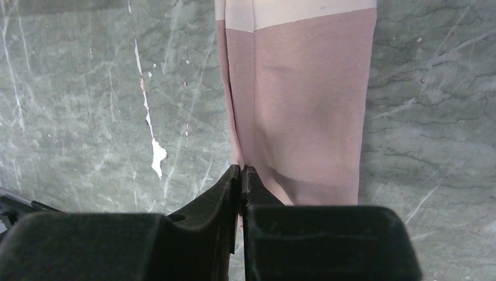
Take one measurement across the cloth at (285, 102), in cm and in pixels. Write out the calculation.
True size: about 7.9 cm
Endpoints: (226, 102), (365, 102)
Size in the image = 365 - 226 = 139 px
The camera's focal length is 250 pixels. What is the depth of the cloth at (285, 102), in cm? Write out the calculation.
Depth = focal length * true size / size in the image = 250 * 7.9 / 139 = 14.2 cm
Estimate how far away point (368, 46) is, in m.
0.122
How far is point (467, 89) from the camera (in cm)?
11.5
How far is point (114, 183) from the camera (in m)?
0.258
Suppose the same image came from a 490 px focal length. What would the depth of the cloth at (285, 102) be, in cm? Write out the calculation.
Depth = focal length * true size / size in the image = 490 * 7.9 / 139 = 27.8 cm
